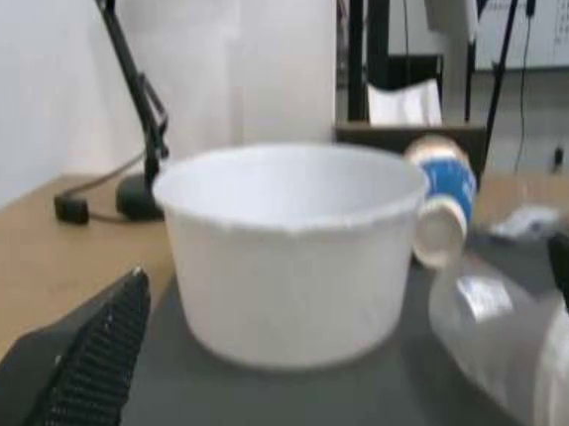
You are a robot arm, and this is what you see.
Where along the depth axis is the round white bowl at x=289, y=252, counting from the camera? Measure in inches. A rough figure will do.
12 inches.
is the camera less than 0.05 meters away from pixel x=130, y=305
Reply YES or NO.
NO.
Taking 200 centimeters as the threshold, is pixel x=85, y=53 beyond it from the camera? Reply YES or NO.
NO.
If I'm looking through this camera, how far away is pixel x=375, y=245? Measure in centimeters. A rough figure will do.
32 centimeters.
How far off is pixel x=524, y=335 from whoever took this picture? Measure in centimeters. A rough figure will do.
23 centimeters.
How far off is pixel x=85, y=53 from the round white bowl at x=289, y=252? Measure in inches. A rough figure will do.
25 inches.
